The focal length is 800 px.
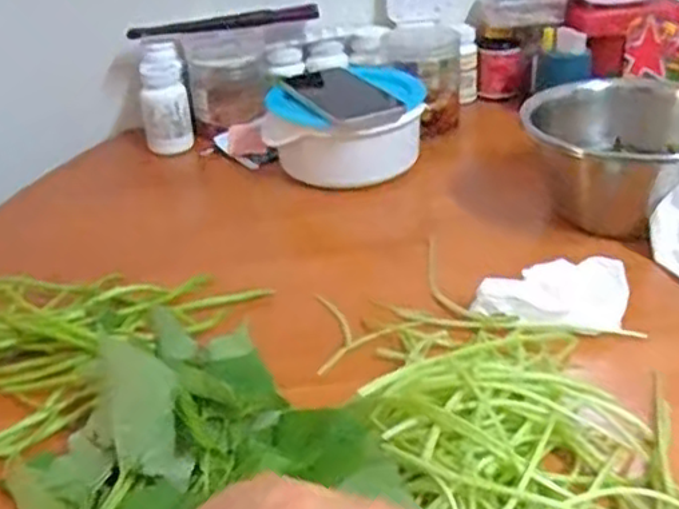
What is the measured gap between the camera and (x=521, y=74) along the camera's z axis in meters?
0.947

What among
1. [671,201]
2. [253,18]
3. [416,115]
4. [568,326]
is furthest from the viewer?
[253,18]

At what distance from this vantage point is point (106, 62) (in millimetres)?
976

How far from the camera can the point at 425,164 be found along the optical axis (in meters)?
0.847

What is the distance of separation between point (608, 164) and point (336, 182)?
0.268 m

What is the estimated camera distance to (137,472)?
0.391 m

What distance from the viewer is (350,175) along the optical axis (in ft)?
2.584

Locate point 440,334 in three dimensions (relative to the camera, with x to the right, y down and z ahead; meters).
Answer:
(0.066, 0.053, 0.527)

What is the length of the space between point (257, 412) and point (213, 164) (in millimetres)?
466

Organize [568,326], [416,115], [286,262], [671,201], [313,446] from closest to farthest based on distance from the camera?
[313,446], [568,326], [671,201], [286,262], [416,115]

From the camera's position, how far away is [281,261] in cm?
67.8

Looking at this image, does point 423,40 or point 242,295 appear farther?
point 423,40

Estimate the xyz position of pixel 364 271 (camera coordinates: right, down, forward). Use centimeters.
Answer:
(2.0, 1.4, 65.5)

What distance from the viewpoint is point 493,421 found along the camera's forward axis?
42.7 centimetres

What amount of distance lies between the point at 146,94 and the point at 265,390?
1.591 feet

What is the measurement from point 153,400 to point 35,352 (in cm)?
17.3

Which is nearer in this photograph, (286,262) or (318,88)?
(286,262)

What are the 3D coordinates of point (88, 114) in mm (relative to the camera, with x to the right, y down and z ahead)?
(-318, -178, 1004)

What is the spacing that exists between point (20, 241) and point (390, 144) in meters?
0.373

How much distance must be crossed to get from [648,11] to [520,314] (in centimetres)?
53.0

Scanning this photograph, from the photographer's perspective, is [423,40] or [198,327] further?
[423,40]

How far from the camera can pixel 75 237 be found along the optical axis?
0.806 meters

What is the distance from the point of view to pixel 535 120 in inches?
27.44
